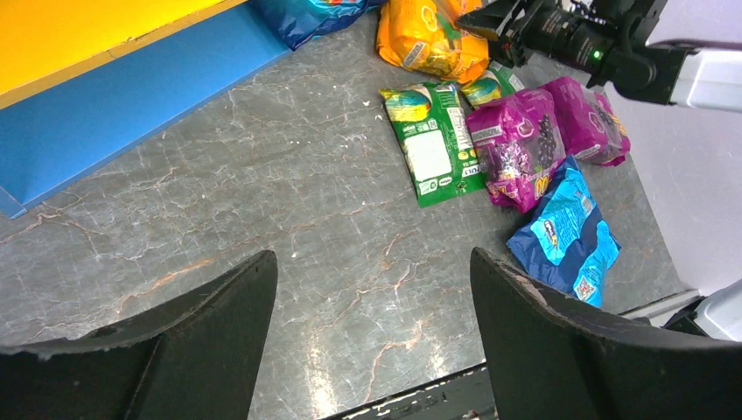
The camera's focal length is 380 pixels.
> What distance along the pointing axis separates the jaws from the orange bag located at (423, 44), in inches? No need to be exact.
About 16 inches, forward only.
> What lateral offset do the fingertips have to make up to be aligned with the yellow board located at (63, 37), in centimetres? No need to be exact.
Around 19 centimetres to the left.
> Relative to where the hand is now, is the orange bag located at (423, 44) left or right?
I'm going with right.
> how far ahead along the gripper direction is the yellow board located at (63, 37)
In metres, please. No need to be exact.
Around 0.15 metres to go.
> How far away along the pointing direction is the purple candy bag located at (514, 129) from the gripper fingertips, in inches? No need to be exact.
Approx. 13 inches.
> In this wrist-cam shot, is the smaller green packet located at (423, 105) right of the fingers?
Yes.
